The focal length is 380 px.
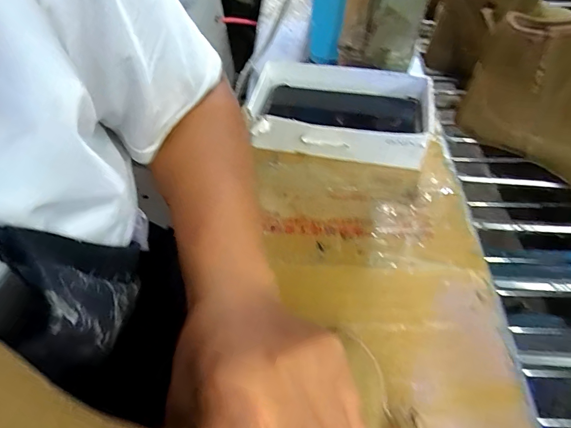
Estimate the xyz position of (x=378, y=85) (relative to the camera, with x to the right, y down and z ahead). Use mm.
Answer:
(107, -148, 440)

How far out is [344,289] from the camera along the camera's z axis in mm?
321

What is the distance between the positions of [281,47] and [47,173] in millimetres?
454

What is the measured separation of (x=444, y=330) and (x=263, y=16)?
0.534 meters

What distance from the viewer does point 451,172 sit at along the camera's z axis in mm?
411

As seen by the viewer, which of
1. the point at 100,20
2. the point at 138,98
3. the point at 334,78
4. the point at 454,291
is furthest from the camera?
the point at 334,78

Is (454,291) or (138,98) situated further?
(454,291)

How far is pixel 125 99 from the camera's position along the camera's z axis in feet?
0.778

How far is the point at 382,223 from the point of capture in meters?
0.364

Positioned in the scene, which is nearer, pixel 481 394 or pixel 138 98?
pixel 138 98

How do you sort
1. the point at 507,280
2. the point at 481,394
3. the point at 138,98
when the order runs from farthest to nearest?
1. the point at 507,280
2. the point at 481,394
3. the point at 138,98

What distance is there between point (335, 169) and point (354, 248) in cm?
10.4

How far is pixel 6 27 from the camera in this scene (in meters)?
0.142

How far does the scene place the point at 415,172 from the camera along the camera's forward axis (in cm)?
40.7

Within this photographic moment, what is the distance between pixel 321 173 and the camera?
1.343 ft

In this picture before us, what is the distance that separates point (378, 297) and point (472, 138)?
0.285 meters

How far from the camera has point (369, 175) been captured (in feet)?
1.341

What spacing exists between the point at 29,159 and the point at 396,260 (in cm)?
27.9

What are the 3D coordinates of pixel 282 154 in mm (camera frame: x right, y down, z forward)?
(-3, -66, 423)

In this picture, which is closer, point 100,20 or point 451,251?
point 100,20

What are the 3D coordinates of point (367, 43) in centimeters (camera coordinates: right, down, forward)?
(8.9, -18.5, 41.7)

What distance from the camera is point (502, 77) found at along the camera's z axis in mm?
431

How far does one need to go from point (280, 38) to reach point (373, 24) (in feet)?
0.684
